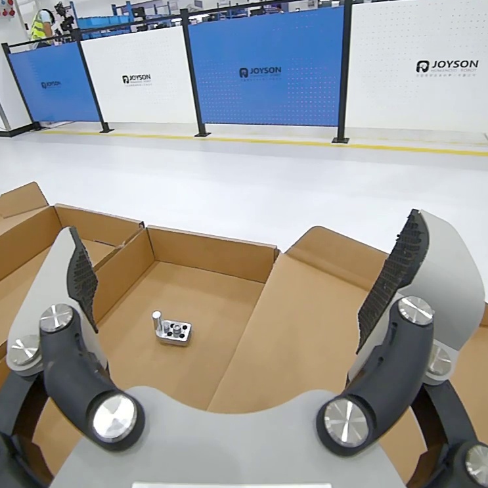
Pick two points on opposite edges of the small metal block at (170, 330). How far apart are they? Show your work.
True span ≈ 4.7 cm
Edges: (153, 324), (190, 337)
Apparent span = √((190 - 153)² + (337 - 324)²) = 39 px
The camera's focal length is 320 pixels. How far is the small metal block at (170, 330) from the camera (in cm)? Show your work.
Distance = focal length · true span / apparent span = 320 · 4.7 / 39 = 38.6 cm
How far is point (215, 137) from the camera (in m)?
2.866
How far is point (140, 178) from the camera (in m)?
2.299
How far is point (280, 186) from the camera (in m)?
1.966
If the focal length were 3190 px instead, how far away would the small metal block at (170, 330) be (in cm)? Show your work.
Distance = focal length · true span / apparent span = 3190 · 4.7 / 39 = 384.4 cm
